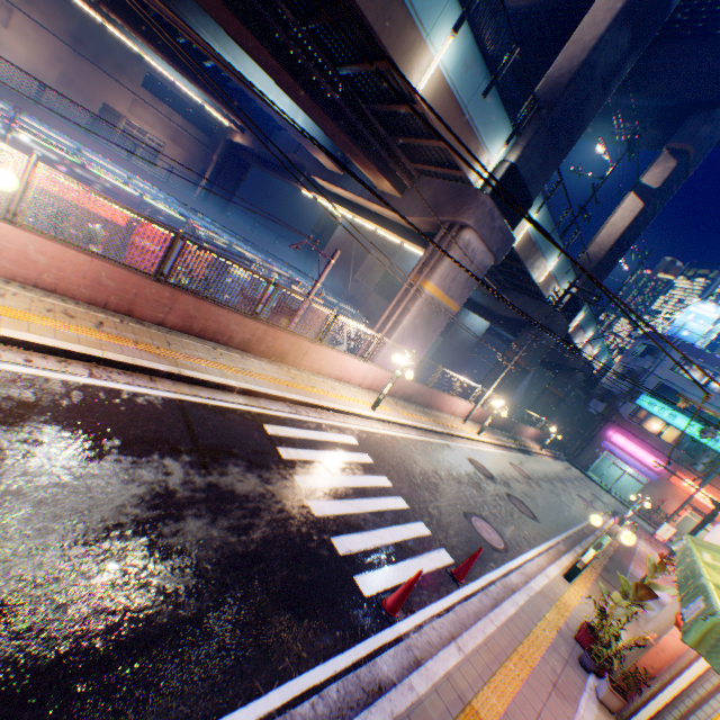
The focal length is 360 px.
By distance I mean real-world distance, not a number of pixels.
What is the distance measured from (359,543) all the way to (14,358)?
6.28 m

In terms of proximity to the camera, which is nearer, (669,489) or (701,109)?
(701,109)

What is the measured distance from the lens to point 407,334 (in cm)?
1700

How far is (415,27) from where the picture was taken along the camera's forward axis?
34.3 ft

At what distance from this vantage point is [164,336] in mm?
8398

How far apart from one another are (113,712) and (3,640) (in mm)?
1045

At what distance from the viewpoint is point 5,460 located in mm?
4082

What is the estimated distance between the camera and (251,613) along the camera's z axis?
4.24 m

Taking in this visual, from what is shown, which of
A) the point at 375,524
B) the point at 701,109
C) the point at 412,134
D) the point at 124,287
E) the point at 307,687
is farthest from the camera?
the point at 701,109

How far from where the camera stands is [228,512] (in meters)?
5.34

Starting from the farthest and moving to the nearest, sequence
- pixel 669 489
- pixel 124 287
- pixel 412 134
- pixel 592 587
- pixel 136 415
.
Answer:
1. pixel 669 489
2. pixel 412 134
3. pixel 592 587
4. pixel 124 287
5. pixel 136 415

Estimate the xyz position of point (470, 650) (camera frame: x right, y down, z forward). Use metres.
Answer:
(1.70, 4.46, 5.52)

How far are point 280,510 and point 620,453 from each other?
134 feet

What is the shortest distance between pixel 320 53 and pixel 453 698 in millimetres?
16698

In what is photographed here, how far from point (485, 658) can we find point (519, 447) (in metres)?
21.9

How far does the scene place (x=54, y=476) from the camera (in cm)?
426

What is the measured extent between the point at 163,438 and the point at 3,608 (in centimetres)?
295

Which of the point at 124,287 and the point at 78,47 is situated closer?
the point at 124,287

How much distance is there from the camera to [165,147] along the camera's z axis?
1655 inches

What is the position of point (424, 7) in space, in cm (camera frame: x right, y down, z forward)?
(184, -1006, 1027)

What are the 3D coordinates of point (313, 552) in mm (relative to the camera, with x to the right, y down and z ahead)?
(-732, 3023, 5641)

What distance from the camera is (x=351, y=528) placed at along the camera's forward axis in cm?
674

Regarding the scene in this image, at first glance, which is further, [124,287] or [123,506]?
[124,287]
